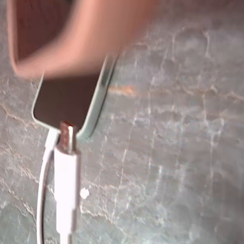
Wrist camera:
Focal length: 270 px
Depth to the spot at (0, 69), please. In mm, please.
315 millimetres

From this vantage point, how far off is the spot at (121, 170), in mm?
182 millimetres

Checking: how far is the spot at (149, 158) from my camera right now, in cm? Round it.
17 centimetres

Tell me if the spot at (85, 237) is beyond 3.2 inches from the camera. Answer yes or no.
yes

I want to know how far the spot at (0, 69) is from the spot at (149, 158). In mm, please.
235 millimetres

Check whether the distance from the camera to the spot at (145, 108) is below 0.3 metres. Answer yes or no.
yes

